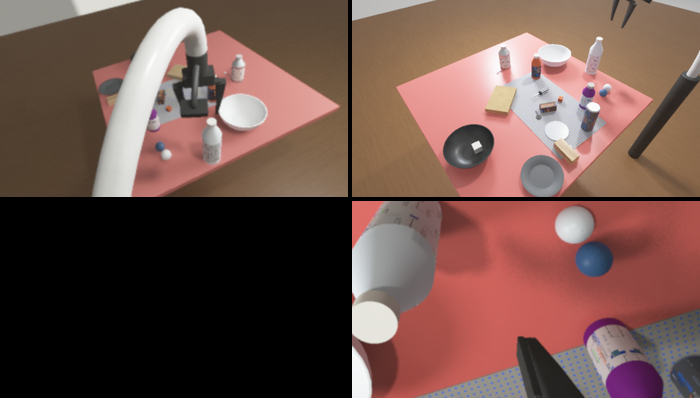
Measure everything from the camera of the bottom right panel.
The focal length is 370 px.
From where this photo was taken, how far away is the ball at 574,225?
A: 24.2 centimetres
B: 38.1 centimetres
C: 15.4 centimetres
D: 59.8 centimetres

B: 38.1 centimetres

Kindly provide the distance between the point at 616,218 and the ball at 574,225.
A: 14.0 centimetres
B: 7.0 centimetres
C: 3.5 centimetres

B: 7.0 centimetres

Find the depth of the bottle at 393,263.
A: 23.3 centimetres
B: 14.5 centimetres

A: 23.3 centimetres

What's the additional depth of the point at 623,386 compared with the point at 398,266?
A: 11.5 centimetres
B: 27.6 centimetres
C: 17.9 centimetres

C: 17.9 centimetres

